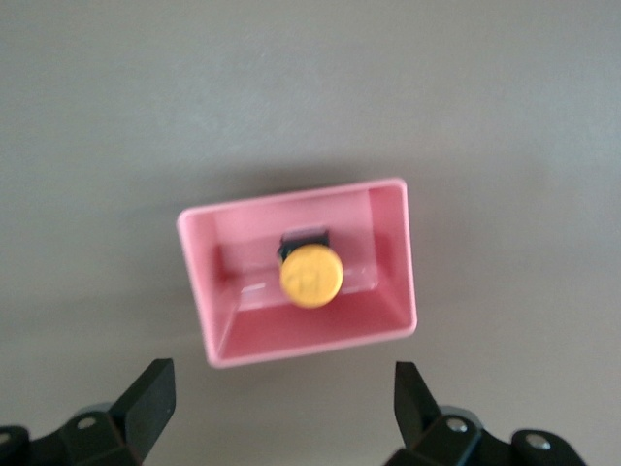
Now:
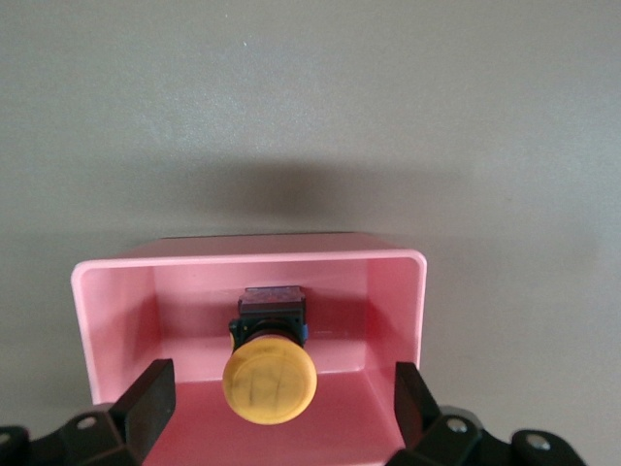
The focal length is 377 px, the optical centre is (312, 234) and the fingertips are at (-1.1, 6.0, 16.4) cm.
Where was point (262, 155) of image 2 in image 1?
[284, 133]
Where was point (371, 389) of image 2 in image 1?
[384, 297]
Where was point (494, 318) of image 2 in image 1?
[473, 238]
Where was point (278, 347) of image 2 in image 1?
[314, 250]
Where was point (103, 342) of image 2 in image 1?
[201, 266]
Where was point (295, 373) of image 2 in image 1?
[328, 265]
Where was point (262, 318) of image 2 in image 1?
[300, 243]
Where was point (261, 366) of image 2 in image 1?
[305, 263]
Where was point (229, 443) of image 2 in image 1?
[286, 337]
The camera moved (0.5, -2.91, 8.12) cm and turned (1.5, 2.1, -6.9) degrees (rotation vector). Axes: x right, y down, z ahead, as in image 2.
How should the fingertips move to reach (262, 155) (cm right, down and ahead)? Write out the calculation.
Same point in image 1: (284, 133)
Lens distortion: small
With the camera's turn undone = (284, 133) rotated by (-1.5, -2.1, 6.9) degrees = (282, 140)
Parallax in x = 282 − 262 = 20 px
Pixels from centre = 282 − 312 = -30 px
Depth = (focal length × move right − pixels from centre × move ahead) / parallax = (377 × 0.5 − (-30) × 8.12) / 20 = (188.5 − (-243.6)) / 20 = 432.1 / 20 = 21.6 cm
Right of the camera = (x − centre x) × depth / focal length = (262 − 312) × 21.6 / 377 = -2.9 cm
Down from the camera = (y − centre y) × depth / focal length = (155 − 234) × 21.6 / 377 = -4.5 cm
From the fingertips = (right, down, depth) − fingertips = (-2.9, -4.5, 21.6) − (-1.1, 6.0, 16.4) = (-1.8, -10.5, 5.2) cm
Between the fingers? no
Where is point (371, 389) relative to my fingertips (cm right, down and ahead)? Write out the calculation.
Same point in image 1: (384, 297)
Lens distortion: small
With the camera's turn undone = (384, 297) rotated by (-1.5, -2.1, 6.9) degrees = (361, 314)
Parallax in y = 314 − 389 = -75 px
Pixels from centre = 314 − 234 = 80 px
Depth = (focal length × move down − pixels from centre × move ahead) / parallax = (377 × (-2.91) − 80 × 8.12) / (-75) = (-1097.07 − 649.6) / (-75) = -1746.67 / (-75) = 23.3 cm
Right of the camera = (x − centre x) × depth / focal length = (371 − 312) × 23.3 / 377 = 3.6 cm
Down from the camera = (y − centre y) × depth / focal length = (389 − 234) × 23.3 / 377 = 9.6 cm
From the fingertips = (right, down, depth) − fingertips = (3.6, 9.6, 23.3) − (-1.1, 6.0, 16.4) = (4.7, 3.6, 6.9) cm
Between the fingers? no
